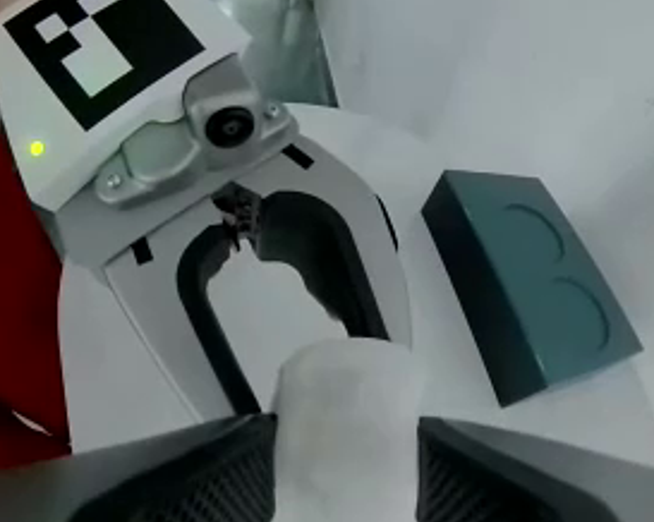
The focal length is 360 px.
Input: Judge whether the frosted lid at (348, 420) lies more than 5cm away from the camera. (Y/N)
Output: Y.
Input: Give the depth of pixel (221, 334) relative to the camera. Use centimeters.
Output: The camera sees pixel (221, 334) at a depth of 12.8cm.
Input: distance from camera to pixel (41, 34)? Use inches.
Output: The range from the camera to pixel (41, 34) is 3.5in.
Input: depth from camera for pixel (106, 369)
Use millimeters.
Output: In this image, the depth of pixel (106, 369) is roughly 279mm.
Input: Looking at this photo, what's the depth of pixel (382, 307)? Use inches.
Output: Seen from the camera, pixel (382, 307) lies at a depth of 5.5in.
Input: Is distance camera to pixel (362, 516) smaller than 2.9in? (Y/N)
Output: N.
